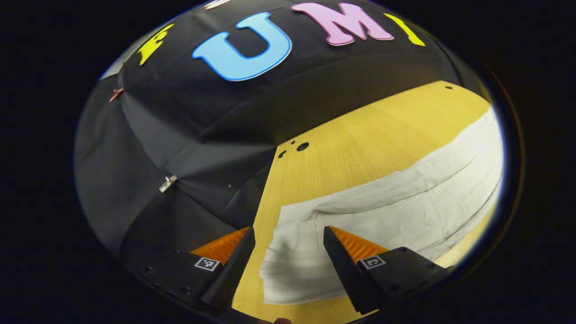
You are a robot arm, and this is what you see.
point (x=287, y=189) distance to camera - 38.7cm
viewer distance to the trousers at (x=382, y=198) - 18.8cm
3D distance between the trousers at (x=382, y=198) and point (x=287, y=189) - 25.0cm
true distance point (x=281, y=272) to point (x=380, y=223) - 17.8cm
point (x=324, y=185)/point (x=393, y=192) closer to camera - point (x=393, y=192)
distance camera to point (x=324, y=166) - 37.5cm
